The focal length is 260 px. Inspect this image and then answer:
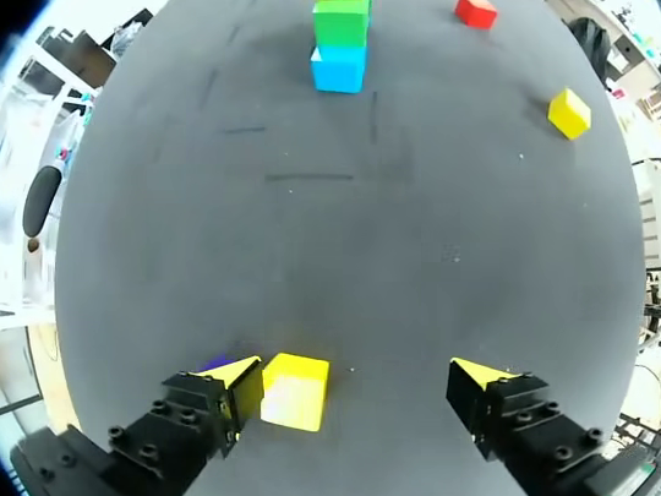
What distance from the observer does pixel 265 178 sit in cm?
15.1

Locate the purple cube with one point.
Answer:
(214, 363)

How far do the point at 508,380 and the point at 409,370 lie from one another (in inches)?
2.93

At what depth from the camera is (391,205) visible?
0.143m

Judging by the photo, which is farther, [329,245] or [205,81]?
[205,81]

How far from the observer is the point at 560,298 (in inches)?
4.98

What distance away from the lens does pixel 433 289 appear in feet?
0.446

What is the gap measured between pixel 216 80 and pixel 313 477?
312 millimetres

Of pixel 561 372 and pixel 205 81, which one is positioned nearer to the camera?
pixel 561 372

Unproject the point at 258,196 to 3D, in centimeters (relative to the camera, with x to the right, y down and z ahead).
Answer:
(-4.3, -3.1, 15.0)

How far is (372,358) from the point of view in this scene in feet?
0.440

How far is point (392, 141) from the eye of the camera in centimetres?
14.8

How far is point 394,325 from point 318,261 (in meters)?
0.055

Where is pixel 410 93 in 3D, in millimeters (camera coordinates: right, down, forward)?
(53, -110, 152)

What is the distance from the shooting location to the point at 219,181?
0.504 feet

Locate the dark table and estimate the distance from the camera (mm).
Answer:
(367,250), 141 mm

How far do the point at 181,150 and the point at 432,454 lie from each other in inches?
11.05

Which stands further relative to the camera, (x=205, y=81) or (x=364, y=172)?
(x=205, y=81)

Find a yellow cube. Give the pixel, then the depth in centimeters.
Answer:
(295, 391), 10.5 centimeters

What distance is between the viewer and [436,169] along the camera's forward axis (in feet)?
0.472
